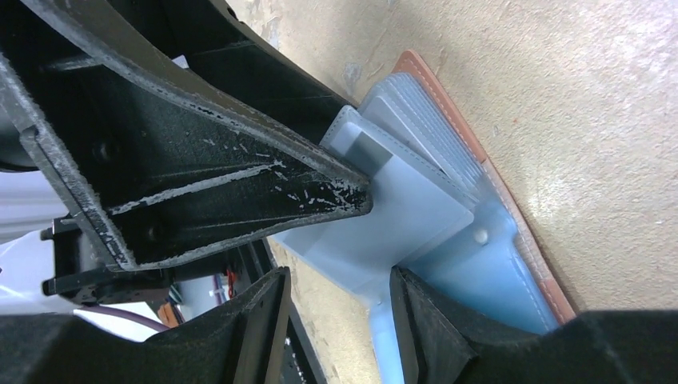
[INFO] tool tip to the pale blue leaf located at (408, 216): 4.2 cm
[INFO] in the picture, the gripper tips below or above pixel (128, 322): above
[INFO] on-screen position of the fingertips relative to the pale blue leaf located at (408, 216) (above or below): below
